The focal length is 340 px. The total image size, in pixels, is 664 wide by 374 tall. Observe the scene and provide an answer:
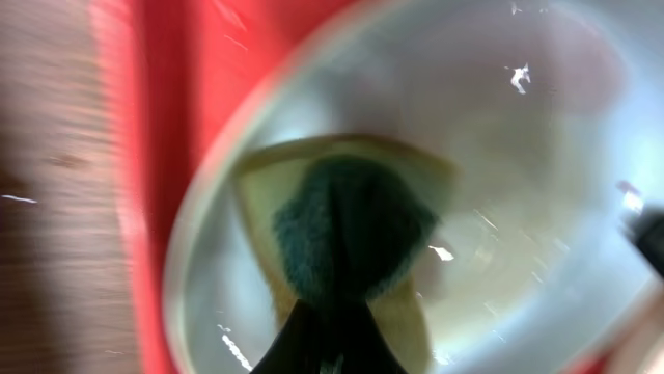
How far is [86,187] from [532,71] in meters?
0.125

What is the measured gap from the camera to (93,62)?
73 mm

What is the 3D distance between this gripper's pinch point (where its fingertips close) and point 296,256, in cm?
1.8

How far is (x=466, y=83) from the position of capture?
0.094m

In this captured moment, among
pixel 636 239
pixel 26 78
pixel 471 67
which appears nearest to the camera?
pixel 26 78

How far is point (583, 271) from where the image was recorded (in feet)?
0.476

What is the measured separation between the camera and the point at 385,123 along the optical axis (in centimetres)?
9.5

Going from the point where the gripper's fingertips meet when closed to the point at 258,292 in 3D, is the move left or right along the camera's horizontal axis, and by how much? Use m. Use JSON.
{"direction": "left", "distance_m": 0.023}

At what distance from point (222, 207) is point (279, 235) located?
0.019m

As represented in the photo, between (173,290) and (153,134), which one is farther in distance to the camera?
(173,290)

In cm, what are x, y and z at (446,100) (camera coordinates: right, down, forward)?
(3.3, -2.5, 9.6)

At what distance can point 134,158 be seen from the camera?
84 millimetres

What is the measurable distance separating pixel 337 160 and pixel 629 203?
120 millimetres

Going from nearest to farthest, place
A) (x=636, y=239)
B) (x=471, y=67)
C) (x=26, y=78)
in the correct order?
1. (x=26, y=78)
2. (x=471, y=67)
3. (x=636, y=239)

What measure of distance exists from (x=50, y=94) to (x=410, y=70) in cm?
8.5

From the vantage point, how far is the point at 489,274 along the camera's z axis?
13.7 cm

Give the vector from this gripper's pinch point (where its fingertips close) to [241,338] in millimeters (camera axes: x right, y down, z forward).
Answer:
(-30, 17, 19)

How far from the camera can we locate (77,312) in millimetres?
100

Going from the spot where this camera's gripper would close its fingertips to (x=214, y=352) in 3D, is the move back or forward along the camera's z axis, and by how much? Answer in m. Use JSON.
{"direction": "forward", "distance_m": 0.019}

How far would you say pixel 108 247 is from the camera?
0.094 meters

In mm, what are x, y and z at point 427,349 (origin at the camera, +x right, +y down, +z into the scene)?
(41, 69, 143)

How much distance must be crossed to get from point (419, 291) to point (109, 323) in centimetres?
10.8

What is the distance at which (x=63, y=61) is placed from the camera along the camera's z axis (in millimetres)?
72

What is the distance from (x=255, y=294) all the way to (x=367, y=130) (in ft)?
0.206

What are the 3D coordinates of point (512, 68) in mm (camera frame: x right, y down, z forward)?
(51, -34, 95)

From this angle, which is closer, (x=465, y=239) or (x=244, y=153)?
(x=244, y=153)
